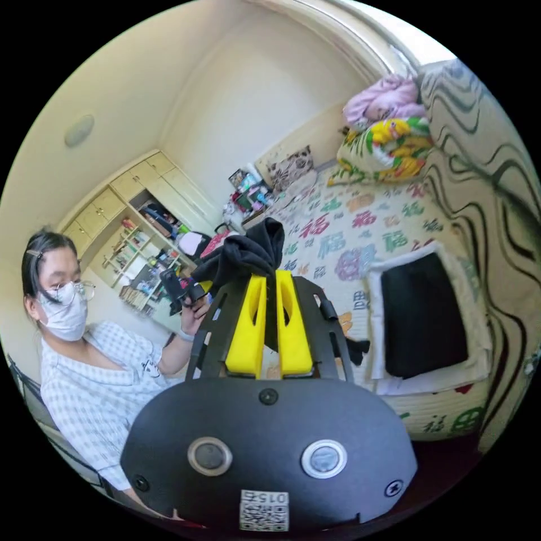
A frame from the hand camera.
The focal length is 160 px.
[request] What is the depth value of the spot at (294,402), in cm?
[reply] 4.2 centimeters
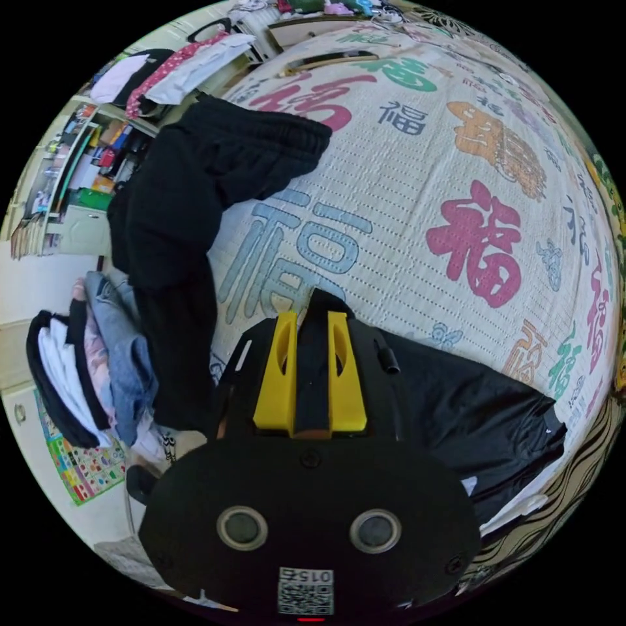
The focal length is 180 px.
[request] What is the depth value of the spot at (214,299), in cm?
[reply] 19.2 centimeters
